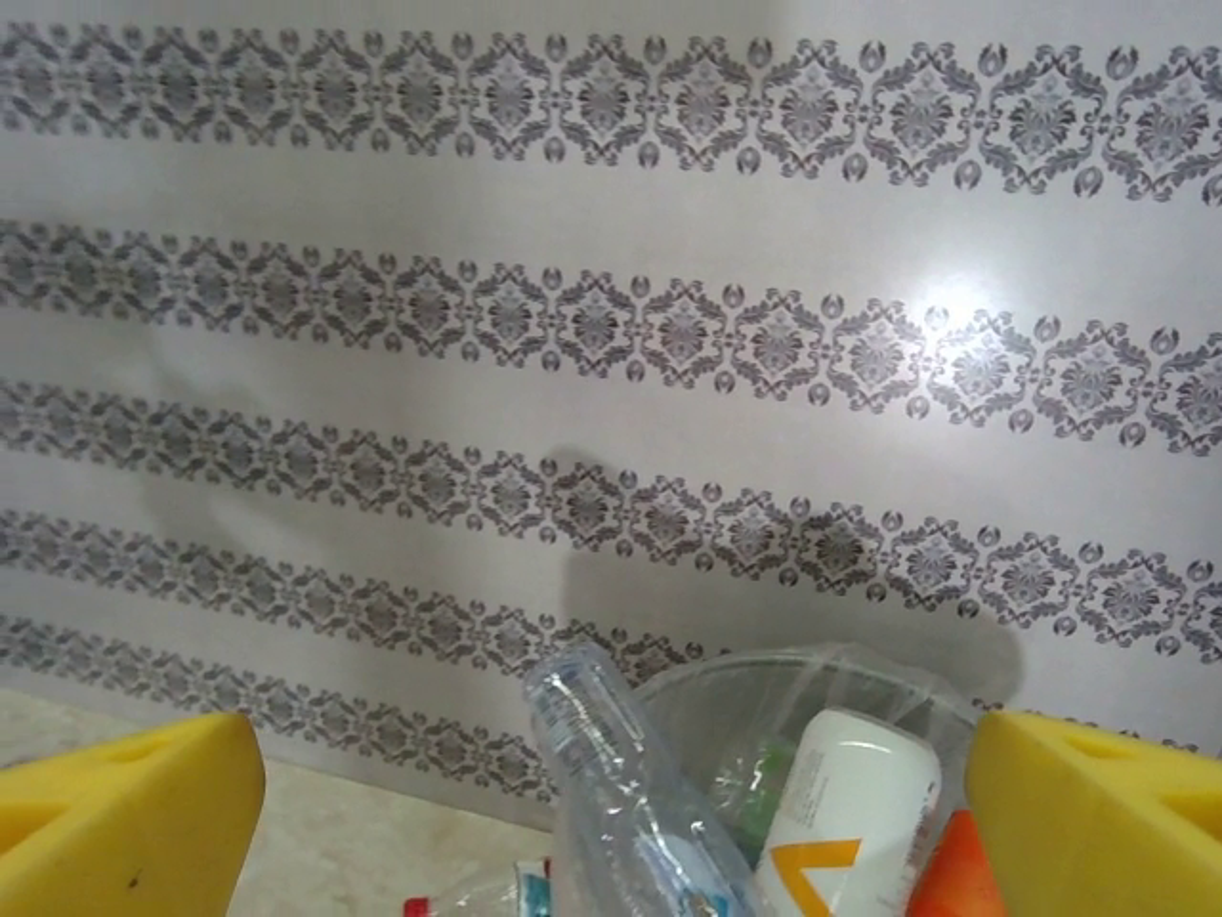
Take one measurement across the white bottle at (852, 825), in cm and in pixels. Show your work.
True size ≈ 6.0 cm
Edges: (782, 803), (915, 845)
Size in the image = √((915 - 782)² + (845 - 803)²) = 139 px
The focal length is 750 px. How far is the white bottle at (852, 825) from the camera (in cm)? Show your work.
Depth = focal length · true size / size in the image = 750 · 6.0 / 139 = 32.4 cm
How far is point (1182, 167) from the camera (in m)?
0.38
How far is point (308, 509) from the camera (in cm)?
61.8
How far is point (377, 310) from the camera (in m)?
0.53
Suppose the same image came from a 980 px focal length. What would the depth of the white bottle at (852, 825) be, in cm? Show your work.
Depth = focal length · true size / size in the image = 980 · 6.0 / 139 = 42.3 cm
